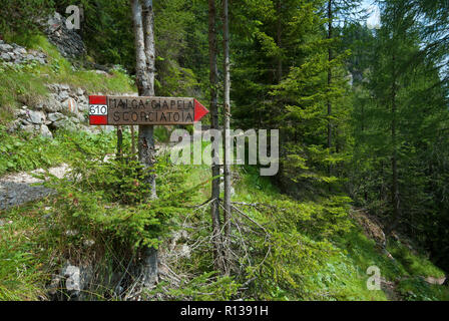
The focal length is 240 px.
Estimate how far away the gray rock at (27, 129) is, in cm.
556.6
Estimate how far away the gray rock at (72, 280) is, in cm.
226.2
